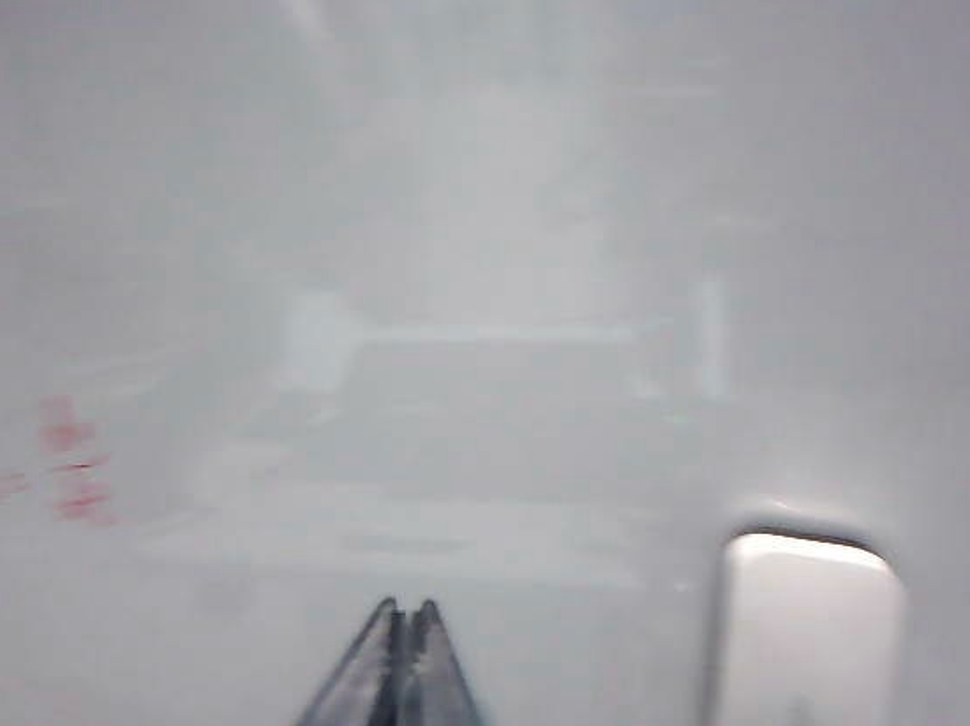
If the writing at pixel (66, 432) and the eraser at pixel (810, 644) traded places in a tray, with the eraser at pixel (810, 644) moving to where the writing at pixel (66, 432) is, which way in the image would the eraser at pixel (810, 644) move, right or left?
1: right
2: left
2

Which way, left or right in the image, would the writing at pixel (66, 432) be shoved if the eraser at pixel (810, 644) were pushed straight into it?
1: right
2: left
2

